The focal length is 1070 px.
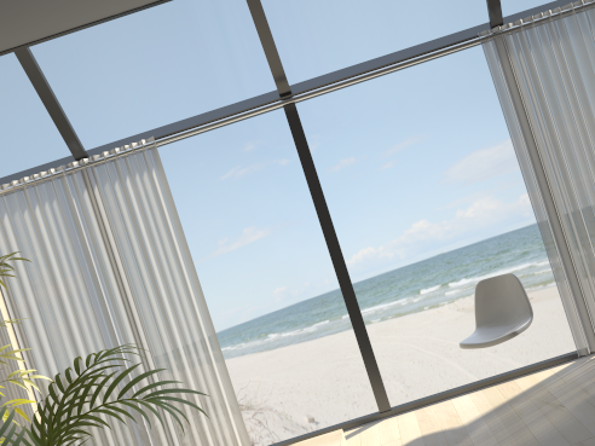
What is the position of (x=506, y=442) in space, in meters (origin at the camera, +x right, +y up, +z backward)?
(1.02, -1.08, -5.23)

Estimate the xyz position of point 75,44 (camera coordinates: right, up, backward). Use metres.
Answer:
(-3.39, 2.74, -16.46)

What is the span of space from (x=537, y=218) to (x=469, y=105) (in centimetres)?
1037

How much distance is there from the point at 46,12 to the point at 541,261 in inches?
484

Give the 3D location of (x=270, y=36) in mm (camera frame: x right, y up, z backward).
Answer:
(-160, 1102, -6341)

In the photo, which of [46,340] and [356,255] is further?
[356,255]

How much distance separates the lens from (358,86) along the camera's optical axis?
16882 mm

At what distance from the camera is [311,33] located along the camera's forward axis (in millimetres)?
16891

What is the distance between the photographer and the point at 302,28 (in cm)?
1689

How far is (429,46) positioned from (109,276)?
2.44 meters

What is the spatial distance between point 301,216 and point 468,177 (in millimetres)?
2696

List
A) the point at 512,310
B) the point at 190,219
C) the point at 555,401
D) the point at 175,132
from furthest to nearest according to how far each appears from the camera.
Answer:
the point at 190,219 > the point at 175,132 > the point at 512,310 > the point at 555,401

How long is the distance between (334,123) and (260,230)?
2044mm

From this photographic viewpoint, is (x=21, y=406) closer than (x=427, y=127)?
Yes

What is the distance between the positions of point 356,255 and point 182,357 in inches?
412

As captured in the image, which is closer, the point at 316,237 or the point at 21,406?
the point at 21,406

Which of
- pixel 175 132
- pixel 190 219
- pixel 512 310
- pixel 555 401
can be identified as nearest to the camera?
pixel 555 401

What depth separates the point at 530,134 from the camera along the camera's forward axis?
21.2 ft

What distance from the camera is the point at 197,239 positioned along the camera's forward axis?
16.7 metres

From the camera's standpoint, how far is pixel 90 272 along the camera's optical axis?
21.9ft

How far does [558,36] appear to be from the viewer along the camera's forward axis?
254 inches

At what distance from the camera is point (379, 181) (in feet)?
55.4

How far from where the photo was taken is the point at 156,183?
6.60m
